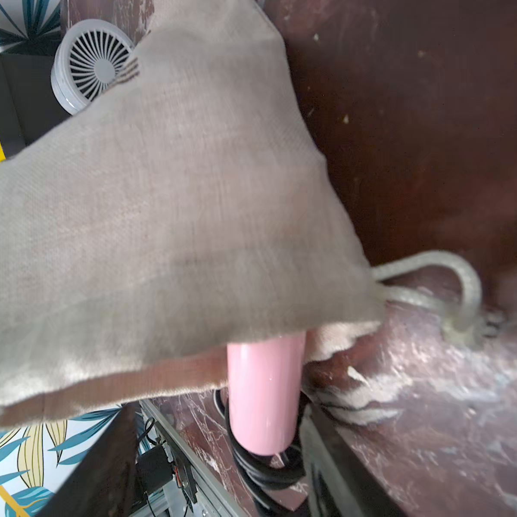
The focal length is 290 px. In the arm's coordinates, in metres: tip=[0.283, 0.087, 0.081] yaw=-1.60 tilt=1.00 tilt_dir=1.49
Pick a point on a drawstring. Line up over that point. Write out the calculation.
Drawstring: pixel (464, 324)
Where the gripper would land: (280, 382)
Error right in the image ≈ 0.032 m
Error up in the image ≈ 0.026 m
Image right, in the arm's axes = (cos(yaw), sin(yaw)) = (cos(-1.60), sin(-1.60)) = (-0.029, -1.000)
Image up, in the arm's axes = (-sin(yaw), cos(yaw)) = (1.000, -0.029)
Move = error right · image right + error up · image up = 0.032 · (-0.029, -1.000) + 0.026 · (1.000, -0.029) = (0.025, -0.033) m
Goal = tip + move = (0.283, 0.087) + (0.025, -0.033) = (0.308, 0.054) m
Length of the move = √(0.025² + (-0.033)²) = 0.041 m
Lined up already (within 0.02 m)? 0.041 ≥ 0.02, so no
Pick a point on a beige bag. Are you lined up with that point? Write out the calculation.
Beige bag: pixel (160, 238)
Where the gripper would land: (280, 382)
Error right in the image ≈ -0.021 m
Error up in the image ≈ 0.054 m
Image right, in the arm's axes = (cos(yaw), sin(yaw)) = (cos(-1.60), sin(-1.60)) = (-0.029, -1.000)
Image up, in the arm's axes = (-sin(yaw), cos(yaw)) = (1.000, -0.029)
Move = error right · image right + error up · image up = -0.021 · (-0.029, -1.000) + 0.054 · (1.000, -0.029) = (0.055, 0.019) m
Goal = tip + move = (0.283, 0.087) + (0.055, 0.019) = (0.338, 0.106) m
Length of the move = √(0.055² + 0.019²) = 0.058 m
Lined up (within 0.02 m)? 0.058 ≥ 0.02, so no
